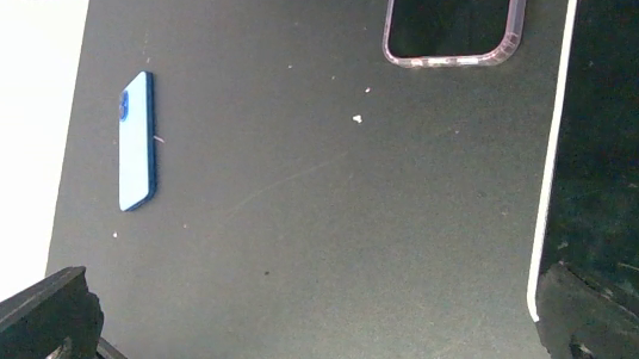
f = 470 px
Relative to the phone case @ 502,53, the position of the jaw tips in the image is lower.
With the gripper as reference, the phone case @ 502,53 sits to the right.
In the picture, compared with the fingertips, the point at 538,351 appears lower.
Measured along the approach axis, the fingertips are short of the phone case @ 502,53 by 0.138 meters.
